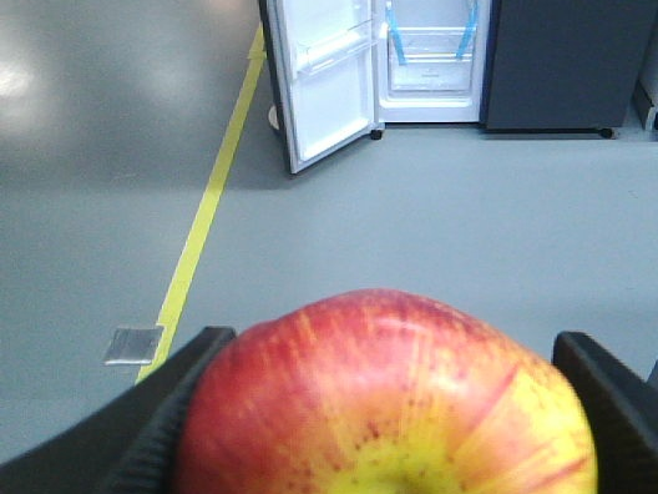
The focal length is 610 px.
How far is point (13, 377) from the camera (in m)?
1.441
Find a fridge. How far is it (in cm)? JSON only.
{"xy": [375, 24], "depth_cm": 184.9}
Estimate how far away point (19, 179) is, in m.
1.998
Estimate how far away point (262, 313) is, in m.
1.563
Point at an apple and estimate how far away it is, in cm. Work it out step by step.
Pixel: (371, 413)
Endpoints: (187, 414), (583, 414)
Apparent size = 583 - 187 = 396 px
True size ≈ 5.9 cm
Depth = focal length × true size / apparent size = 610 × 5.9 / 396 = 9.1 cm
